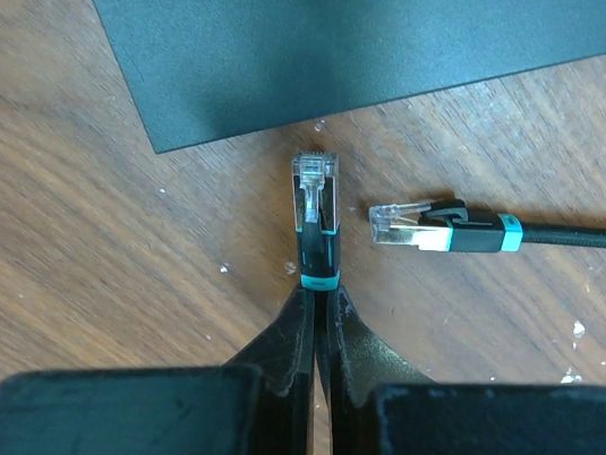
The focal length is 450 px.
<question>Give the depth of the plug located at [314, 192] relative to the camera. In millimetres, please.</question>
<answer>about 116mm</answer>
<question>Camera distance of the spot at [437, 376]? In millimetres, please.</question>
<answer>about 168mm</answer>
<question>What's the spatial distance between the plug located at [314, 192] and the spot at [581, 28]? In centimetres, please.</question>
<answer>about 6.9cm</answer>
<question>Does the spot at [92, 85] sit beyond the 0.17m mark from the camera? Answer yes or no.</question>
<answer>no</answer>
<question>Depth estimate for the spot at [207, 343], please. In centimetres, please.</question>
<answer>about 16.4cm</answer>
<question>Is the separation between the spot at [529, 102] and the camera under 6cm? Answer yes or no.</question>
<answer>no</answer>
